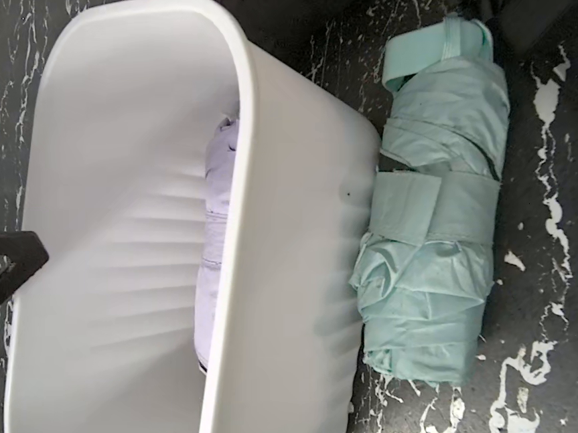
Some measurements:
Distance of the point at [67, 51] from camera < 60 centimeters? Yes or no? Answer: Yes
Okay, how far behind the point at [222, 346] does the point at [458, 330] sit? Answer: 3.0 centimeters
Any storage box in view? Yes or no? Answer: Yes
